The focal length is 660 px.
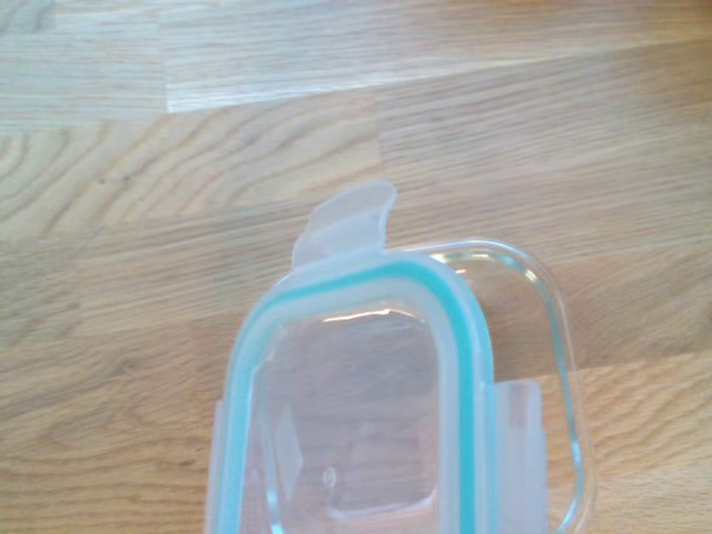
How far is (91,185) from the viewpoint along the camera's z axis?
32.4cm

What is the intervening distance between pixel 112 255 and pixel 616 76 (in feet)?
0.86

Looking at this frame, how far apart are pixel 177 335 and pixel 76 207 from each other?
3.11 inches

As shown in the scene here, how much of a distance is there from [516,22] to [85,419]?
284mm

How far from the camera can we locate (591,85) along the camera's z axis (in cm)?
33.6

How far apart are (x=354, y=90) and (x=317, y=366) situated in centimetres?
13.7

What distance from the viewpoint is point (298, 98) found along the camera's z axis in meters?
0.33

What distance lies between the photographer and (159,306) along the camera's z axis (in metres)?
0.32

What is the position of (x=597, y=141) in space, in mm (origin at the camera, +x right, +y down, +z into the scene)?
(115, -64, 332)

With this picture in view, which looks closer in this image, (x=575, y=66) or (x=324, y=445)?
(x=324, y=445)

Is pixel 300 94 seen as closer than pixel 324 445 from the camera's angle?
No

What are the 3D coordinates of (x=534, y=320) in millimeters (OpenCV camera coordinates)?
(81, 24, 319)

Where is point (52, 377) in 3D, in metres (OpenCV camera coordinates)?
(-0.145, 0.049, 0.312)

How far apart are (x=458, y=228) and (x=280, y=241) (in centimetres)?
8.7

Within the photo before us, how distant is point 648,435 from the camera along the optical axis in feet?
1.03

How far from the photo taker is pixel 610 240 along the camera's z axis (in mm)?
326

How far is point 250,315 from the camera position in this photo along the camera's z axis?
0.32m

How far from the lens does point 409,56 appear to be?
336 millimetres

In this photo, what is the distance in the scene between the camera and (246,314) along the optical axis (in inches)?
12.49

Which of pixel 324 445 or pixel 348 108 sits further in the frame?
pixel 348 108

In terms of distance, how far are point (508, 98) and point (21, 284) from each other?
251 mm
